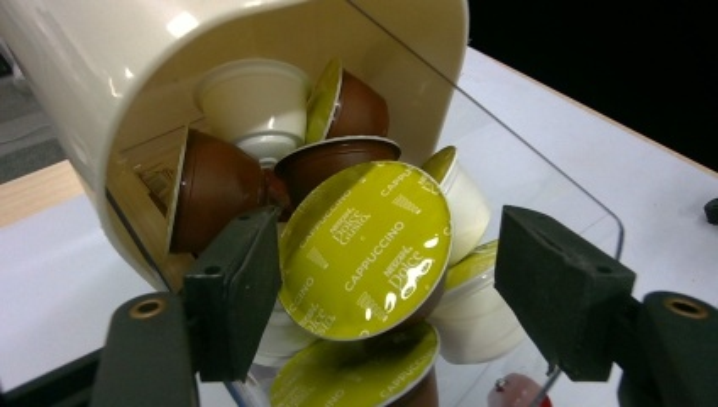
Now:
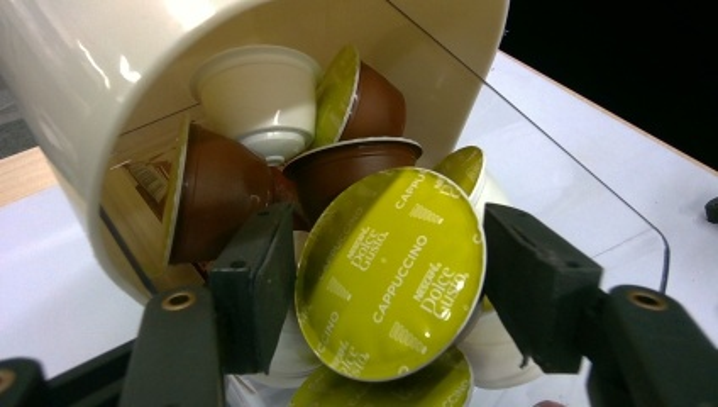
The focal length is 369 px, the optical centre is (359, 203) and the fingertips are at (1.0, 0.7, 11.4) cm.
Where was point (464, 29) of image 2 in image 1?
[435, 39]
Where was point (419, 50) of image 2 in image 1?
[398, 60]
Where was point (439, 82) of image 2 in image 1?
[422, 89]
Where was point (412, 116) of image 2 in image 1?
[395, 120]
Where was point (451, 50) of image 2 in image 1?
[426, 59]
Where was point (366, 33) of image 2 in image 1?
[351, 46]
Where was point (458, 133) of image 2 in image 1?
[437, 135]
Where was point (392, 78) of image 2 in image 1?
[375, 86]
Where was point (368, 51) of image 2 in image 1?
[356, 63]
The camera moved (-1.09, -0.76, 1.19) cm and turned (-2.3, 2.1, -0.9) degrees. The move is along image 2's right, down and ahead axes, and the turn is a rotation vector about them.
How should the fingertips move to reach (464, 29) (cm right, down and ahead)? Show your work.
Same point in image 1: (435, 39)
Lens distortion: small
Without the rotation = (435, 39) rotated by (2.3, -2.1, 0.9) degrees = (425, 23)
Shift in x = 425 - 464 = -39 px
Pixels from centre = 425 - 359 = 66 px
Depth = (focal length * move right - pixels from centre * move ahead) / shift = (369 * (-1.09) - 66 * 1.19) / (-39) = (-402.21 - 78.54) / (-39) = -480.75 / (-39) = 12.3 cm
Right of the camera = (x - centre x) * depth / focal length = (464 - 359) * 12.3 / 369 = 3.5 cm
Down from the camera = (y - centre y) * depth / focal length = (29 - 203) * 12.3 / 369 = -5.8 cm
From the fingertips = (right, down, depth) - fingertips = (3.5, -5.8, 12.3) - (1.0, 0.7, 11.4) = (2.5, -6.5, 0.9) cm
Between the fingers? no
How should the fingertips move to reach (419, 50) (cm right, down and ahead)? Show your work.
Same point in image 1: (398, 60)
Lens distortion: small
Without the rotation = (398, 60) rotated by (2.3, -2.1, 0.9) degrees = (387, 44)
Shift in x = 387 - 419 = -32 px
Pixels from centre = 387 - 359 = 28 px
Depth = (focal length * move right - pixels from centre * move ahead) / shift = (369 * (-1.09) - 28 * 1.19) / (-32) = (-402.21 - 33.32) / (-32) = -435.53 / (-32) = 13.6 cm
Right of the camera = (x - centre x) * depth / focal length = (419 - 359) * 13.6 / 369 = 2.2 cm
Down from the camera = (y - centre y) * depth / focal length = (50 - 203) * 13.6 / 369 = -5.6 cm
From the fingertips = (right, down, depth) - fingertips = (2.2, -5.6, 13.6) - (1.0, 0.7, 11.4) = (1.2, -6.3, 2.2) cm
Between the fingers? no
